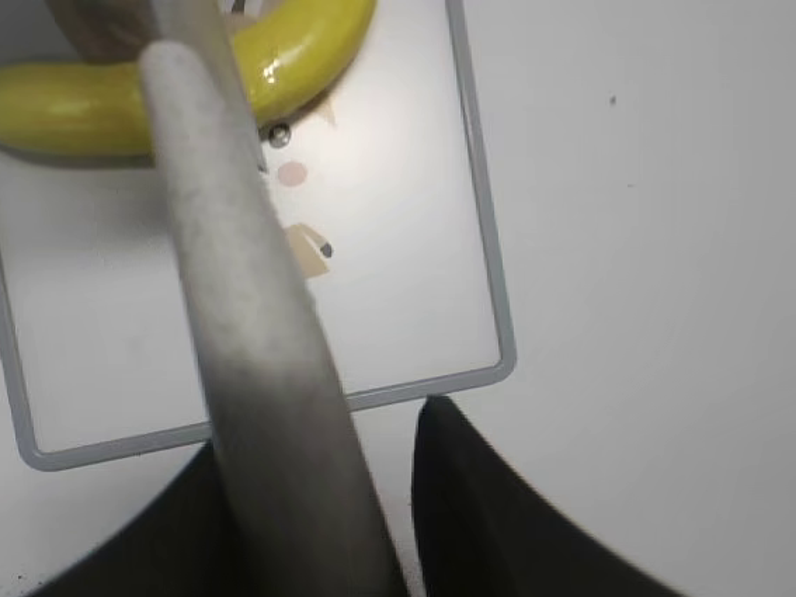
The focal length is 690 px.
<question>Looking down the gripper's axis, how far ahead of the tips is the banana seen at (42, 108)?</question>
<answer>17.3 cm.</answer>
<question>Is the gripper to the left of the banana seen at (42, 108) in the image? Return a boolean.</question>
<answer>False</answer>
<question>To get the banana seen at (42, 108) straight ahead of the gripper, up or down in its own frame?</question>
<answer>Up.</answer>
